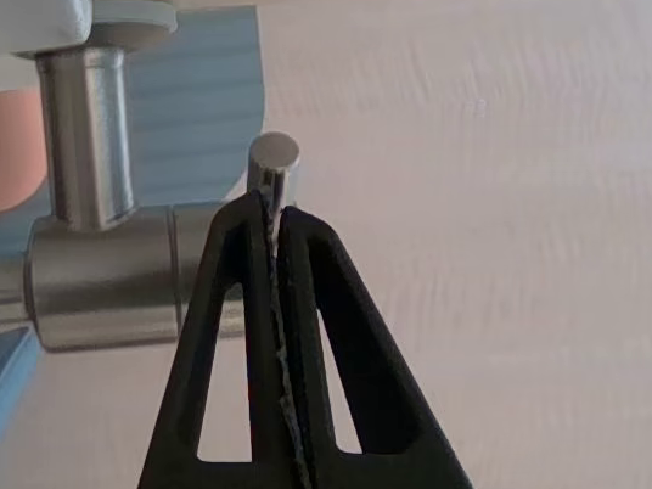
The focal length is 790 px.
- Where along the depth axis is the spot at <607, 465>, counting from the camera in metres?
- 1.36 m
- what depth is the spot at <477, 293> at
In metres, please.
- 1.27 m
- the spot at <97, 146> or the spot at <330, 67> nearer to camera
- the spot at <97, 146>
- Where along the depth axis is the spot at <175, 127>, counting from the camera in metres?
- 1.16 m
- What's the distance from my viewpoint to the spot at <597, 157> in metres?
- 1.26 m
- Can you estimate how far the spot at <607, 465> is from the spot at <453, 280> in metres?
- 0.40 m
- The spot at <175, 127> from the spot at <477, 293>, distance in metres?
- 0.52 m
